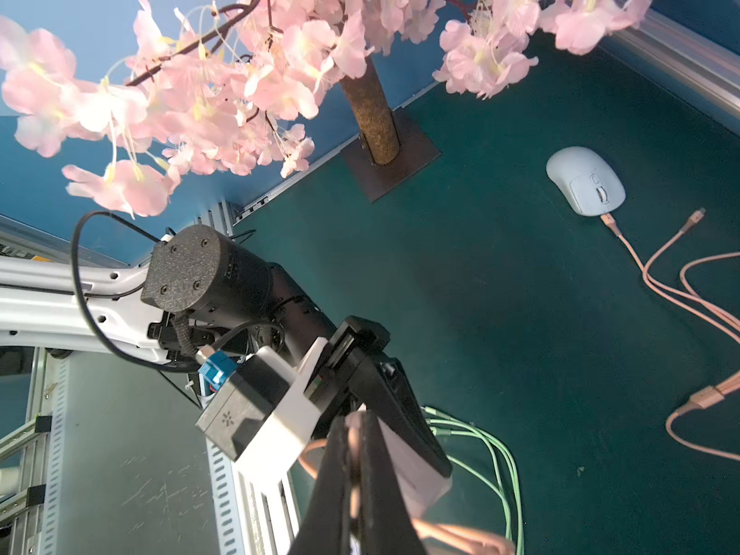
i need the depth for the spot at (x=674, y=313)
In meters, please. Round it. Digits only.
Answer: 0.39
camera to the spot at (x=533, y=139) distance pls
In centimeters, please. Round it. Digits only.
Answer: 51
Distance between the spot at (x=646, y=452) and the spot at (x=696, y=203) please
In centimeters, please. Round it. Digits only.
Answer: 29
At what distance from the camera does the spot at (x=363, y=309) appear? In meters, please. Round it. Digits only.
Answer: 0.51
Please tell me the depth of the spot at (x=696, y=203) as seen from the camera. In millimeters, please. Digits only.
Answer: 416
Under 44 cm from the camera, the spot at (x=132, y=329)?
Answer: yes
